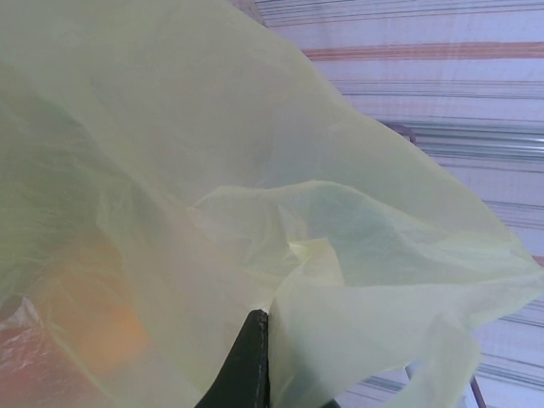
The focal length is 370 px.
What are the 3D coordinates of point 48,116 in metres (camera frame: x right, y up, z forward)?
(-0.158, 0.062, 0.255)

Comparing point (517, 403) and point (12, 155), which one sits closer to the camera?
point (12, 155)

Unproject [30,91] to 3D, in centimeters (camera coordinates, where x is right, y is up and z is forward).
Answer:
(-16.2, 7.5, 24.1)

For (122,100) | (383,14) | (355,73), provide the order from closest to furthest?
(122,100), (383,14), (355,73)

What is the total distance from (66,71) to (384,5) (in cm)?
43.1

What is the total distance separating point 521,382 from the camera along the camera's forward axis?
726 mm

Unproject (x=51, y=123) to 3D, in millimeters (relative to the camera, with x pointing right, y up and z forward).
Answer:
(-157, 57, 257)

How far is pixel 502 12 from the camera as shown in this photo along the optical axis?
489mm

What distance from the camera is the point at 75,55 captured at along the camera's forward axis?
0.270 meters

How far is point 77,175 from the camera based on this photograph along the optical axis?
0.272 m

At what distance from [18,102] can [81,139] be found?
0.047 metres

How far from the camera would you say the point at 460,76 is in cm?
63.8

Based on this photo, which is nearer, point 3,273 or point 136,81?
point 3,273

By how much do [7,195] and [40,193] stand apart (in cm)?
2.2

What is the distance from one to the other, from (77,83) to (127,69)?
4.2cm

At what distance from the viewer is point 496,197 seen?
2.615ft

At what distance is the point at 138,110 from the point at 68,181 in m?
0.079

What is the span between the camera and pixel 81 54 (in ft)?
0.897

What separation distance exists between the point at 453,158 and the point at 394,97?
216 millimetres

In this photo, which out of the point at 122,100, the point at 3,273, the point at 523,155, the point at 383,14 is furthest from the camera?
the point at 523,155

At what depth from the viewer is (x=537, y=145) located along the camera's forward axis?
773 millimetres

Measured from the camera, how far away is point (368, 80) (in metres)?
0.701

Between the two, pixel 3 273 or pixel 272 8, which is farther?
pixel 272 8
